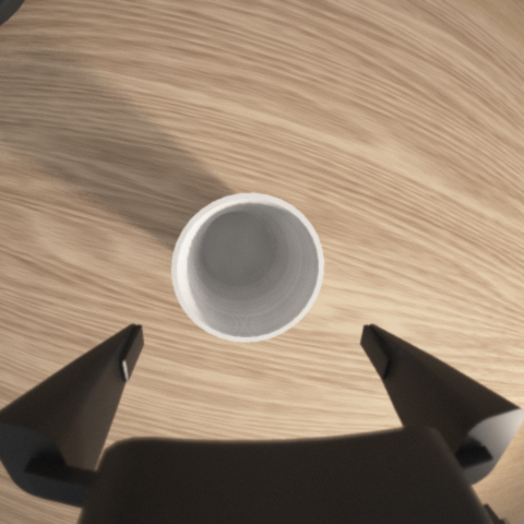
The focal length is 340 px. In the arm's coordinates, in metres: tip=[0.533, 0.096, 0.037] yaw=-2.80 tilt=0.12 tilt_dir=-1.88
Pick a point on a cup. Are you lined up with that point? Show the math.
Cup: pixel (247, 268)
Where the gripper would land: (233, 268)
Offset right in the picture ≈ 0.010 m
Offset up in the picture ≈ -0.001 m
Picture right, in the arm's axes = (cos(yaw), sin(yaw)) = (cos(-2.80), sin(-2.80)) = (-0.942, -0.335)
Picture up, in the arm's axes = (-sin(yaw), cos(yaw)) = (0.335, -0.942)
Move = offset right × picture right + offset up × picture up = 0.010 × (-0.942, -0.335) + (-0.001) × (0.335, -0.942) = (-0.010, -0.002) m
Goal = tip + move = (0.533, 0.096) + (-0.010, -0.002) = (0.523, 0.094) m
Distance to move = √((-0.010)² + (-0.002)²) = 0.010 m
Lined up (within 0.02 m)? 0.010 < 0.02, so yes
